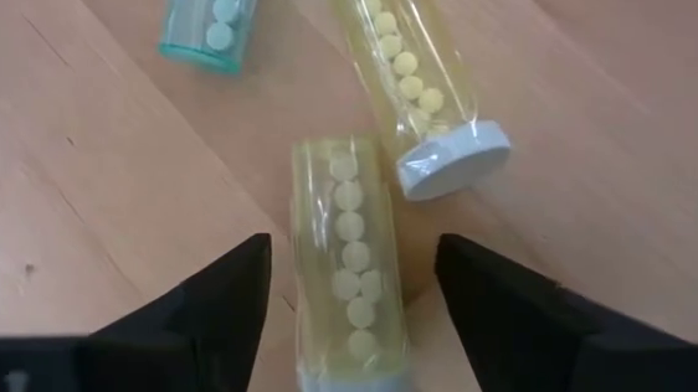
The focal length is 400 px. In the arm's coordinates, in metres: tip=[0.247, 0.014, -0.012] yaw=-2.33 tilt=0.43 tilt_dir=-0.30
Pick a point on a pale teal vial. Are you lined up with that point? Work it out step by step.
Pale teal vial: at (217, 8)
Where the gripper would land: (365, 247)
Error right in the image ≈ -0.037 m
Error up in the image ≈ 0.064 m
Image right, in the arm's axes = (cos(yaw), sin(yaw)) = (cos(-2.33), sin(-2.33)) = (-0.688, -0.725)
Image up, in the arm's axes = (-sin(yaw), cos(yaw)) = (0.725, -0.688)
Move = error right × image right + error up × image up = -0.037 × (-0.688, -0.725) + 0.064 × (0.725, -0.688) = (0.072, -0.017) m
Goal = tip + move = (0.247, 0.014) + (0.072, -0.017) = (0.319, -0.003) m
Distance to move = √(0.072² + (-0.017)²) = 0.074 m
Lined up (within 0.02 m)? 0.074 ≥ 0.02, so no
